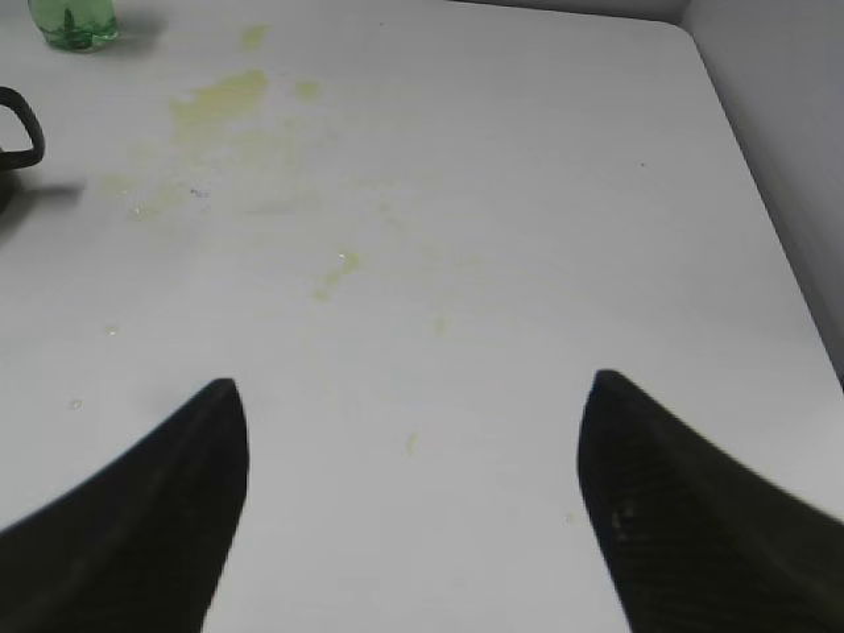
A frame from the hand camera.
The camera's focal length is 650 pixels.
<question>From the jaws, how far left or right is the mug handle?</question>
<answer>23.0 cm to the left</answer>
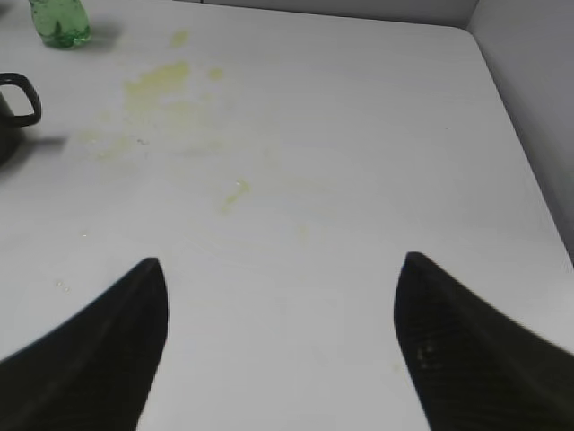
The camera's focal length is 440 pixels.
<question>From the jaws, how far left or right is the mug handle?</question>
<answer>22.5 cm to the left</answer>
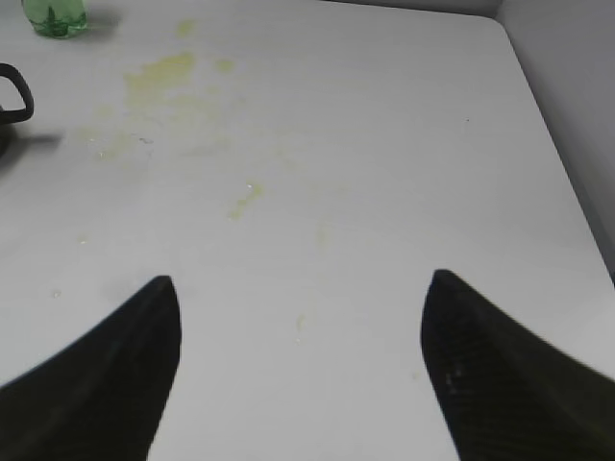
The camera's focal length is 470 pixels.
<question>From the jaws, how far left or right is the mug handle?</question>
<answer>22.9 cm to the left</answer>
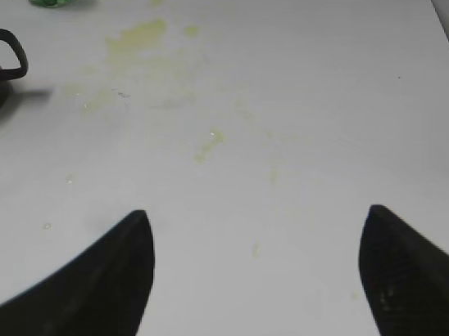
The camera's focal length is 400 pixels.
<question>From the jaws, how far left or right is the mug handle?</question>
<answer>22.9 cm to the left</answer>
